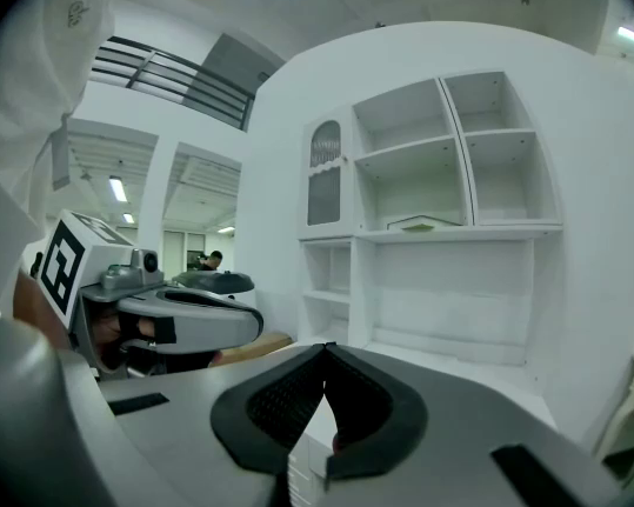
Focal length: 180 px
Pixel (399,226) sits 22 inches from the camera.
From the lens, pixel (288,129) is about 55 inches away.
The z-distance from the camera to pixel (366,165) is 28 inches.
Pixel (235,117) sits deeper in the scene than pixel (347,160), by 55 inches.
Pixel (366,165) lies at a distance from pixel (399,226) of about 13 inches.
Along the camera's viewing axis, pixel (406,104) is 24 inches out.
